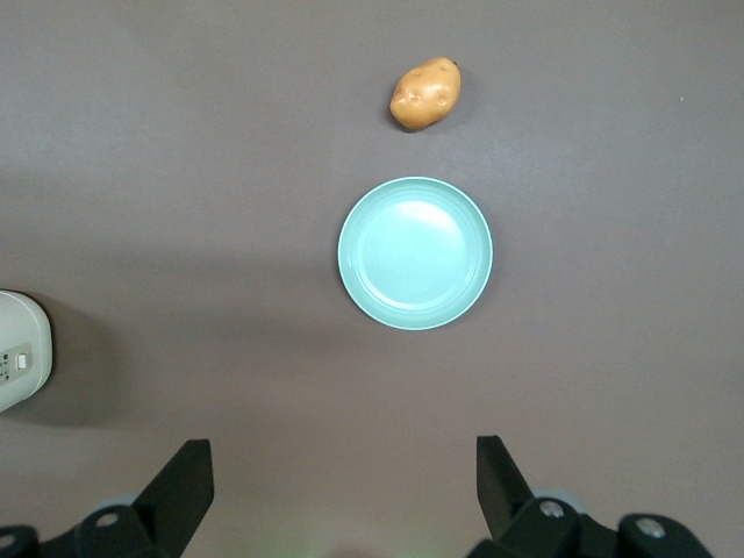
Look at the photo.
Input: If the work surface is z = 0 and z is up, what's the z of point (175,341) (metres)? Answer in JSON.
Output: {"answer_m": 0.000}
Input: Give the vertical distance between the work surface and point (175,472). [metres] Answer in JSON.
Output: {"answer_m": 0.446}
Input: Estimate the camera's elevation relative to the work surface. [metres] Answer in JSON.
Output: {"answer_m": 0.584}
